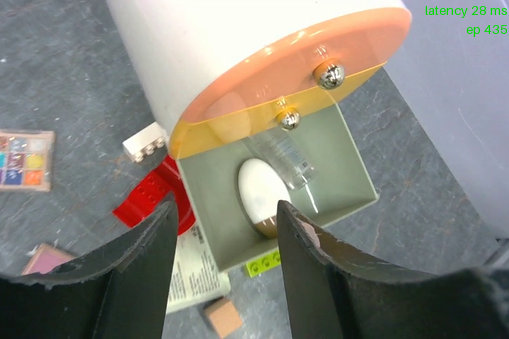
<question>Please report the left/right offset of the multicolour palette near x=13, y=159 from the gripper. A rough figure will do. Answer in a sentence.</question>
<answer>In the left-right direction, the multicolour palette near x=13, y=159 is displaced from the claw by 24 cm left.</answer>
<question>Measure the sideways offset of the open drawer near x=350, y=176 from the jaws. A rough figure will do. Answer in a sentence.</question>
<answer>The TCP must translate sideways to align with the open drawer near x=350, y=176, by 15 cm right.</answer>
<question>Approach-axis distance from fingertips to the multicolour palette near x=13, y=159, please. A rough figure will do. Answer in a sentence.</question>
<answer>Ignoring sideways offset, the multicolour palette near x=13, y=159 is ahead of the fingertips along the tool axis by 14 cm.</answer>
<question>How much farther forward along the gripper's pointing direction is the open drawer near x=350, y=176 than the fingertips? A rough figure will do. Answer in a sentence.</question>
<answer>The along-axis distance from the fingertips to the open drawer near x=350, y=176 works out to 15 cm.</answer>
